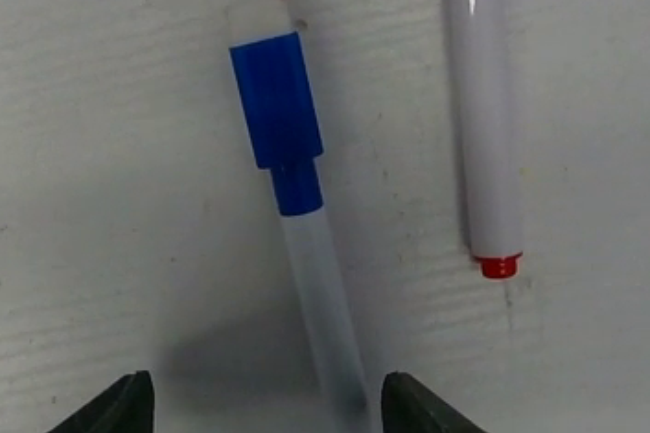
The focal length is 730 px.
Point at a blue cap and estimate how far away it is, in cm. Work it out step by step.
Pixel: (267, 67)
Endpoints: (263, 39), (303, 213)
Span in the image = √((303 - 263)² + (213 - 39)²) = 179 px
Physical span ≈ 3.3 cm
Depth = focal length × physical span / span in the image = 730 × 3.3 / 179 = 13.5 cm
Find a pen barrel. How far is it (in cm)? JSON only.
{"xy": [308, 233], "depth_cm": 14.3}
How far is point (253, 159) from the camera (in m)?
0.15
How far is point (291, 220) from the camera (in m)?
0.14
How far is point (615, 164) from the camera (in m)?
0.15
